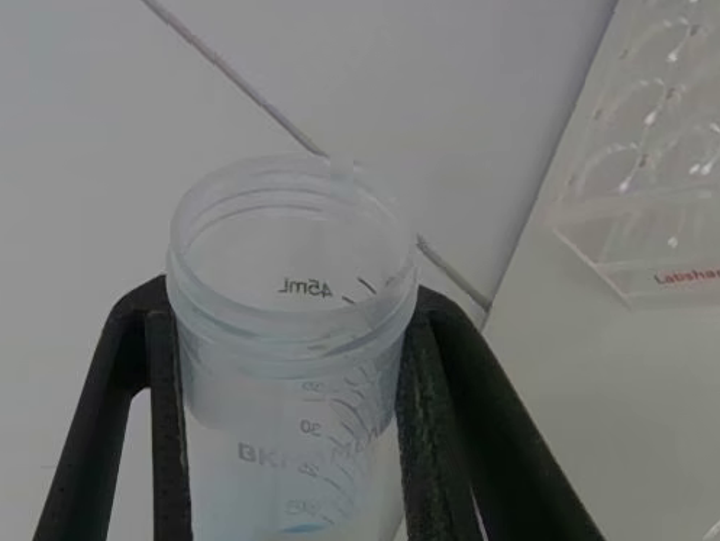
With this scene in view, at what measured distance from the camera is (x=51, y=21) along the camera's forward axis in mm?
396

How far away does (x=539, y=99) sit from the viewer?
593mm

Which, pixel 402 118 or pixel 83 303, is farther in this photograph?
pixel 402 118

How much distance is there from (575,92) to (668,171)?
218mm

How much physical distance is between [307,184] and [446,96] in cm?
42.5

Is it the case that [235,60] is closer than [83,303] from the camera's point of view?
No

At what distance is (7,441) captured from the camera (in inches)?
14.37

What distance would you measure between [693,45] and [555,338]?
0.148 m

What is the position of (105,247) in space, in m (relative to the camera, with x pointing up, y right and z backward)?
(0.010, -0.113, -0.402)

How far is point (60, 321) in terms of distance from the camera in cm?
38.6

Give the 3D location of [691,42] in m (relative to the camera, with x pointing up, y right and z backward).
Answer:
(0.099, 0.142, -0.448)

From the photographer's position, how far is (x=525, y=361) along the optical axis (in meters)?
0.499

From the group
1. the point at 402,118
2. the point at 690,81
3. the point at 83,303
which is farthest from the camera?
the point at 402,118

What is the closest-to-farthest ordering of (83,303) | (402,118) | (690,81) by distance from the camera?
1. (83,303)
2. (690,81)
3. (402,118)

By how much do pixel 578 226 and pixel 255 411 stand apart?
34.0 centimetres

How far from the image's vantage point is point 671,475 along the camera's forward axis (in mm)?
406

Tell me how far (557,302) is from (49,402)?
26.7 cm

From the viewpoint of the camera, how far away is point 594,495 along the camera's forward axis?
42.6 cm

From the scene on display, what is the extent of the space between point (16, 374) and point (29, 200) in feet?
0.242

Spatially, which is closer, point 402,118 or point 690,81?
point 690,81

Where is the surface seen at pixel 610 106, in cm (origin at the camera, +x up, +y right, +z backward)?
(7.4, 11.1, -45.8)

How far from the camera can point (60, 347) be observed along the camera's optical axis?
385mm

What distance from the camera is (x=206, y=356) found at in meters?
0.115
